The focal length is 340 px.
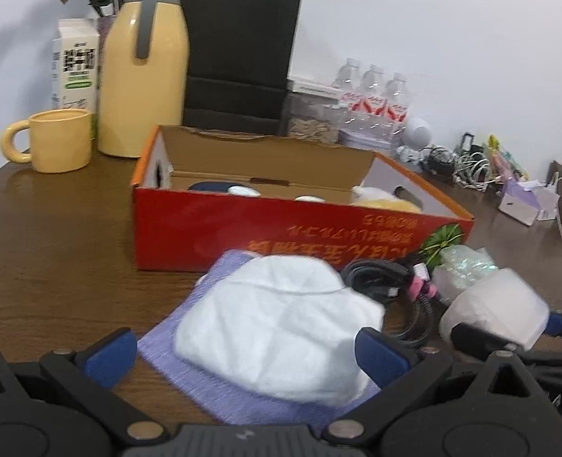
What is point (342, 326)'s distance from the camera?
0.163 meters

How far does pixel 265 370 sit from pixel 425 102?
853mm

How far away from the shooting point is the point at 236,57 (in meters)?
0.583

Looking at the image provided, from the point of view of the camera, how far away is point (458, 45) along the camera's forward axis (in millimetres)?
740

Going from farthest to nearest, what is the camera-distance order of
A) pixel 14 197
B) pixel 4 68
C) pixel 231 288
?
pixel 4 68, pixel 14 197, pixel 231 288

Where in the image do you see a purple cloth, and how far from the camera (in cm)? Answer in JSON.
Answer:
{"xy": [221, 391], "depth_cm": 16.8}

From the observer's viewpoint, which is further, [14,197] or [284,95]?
[284,95]

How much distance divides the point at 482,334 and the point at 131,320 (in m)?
0.224

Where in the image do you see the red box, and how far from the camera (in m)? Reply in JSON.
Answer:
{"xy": [249, 237], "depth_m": 0.260}

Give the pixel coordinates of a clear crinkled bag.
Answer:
[462, 263]

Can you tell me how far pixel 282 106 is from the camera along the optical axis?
0.638 metres

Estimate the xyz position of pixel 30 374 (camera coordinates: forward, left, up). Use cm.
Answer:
(7.0, 6.9, -4.0)

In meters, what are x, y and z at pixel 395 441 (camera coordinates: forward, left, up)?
(0.054, -0.023, -0.040)

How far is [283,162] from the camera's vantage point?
47.9 centimetres

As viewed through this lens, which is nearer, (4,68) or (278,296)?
(278,296)

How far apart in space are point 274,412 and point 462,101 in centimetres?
95.1

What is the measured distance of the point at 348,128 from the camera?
74.6 centimetres

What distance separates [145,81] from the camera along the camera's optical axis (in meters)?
0.438

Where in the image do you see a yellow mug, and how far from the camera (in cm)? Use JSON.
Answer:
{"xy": [58, 145], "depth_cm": 38.1}

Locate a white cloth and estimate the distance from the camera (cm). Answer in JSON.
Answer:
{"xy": [281, 329], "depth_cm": 17.3}

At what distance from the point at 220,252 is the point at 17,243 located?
19.2 centimetres

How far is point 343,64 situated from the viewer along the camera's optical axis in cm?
72.6

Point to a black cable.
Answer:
(391, 279)
